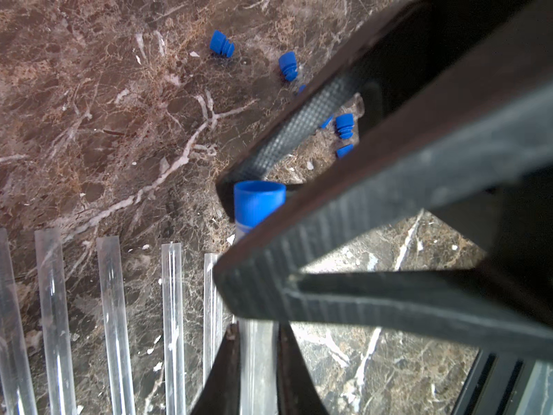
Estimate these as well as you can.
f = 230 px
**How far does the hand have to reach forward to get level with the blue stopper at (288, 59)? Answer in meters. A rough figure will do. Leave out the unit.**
0.20

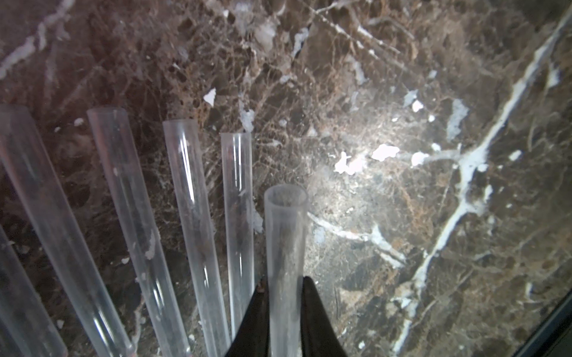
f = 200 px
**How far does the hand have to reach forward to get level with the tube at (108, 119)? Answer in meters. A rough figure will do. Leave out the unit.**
0.04

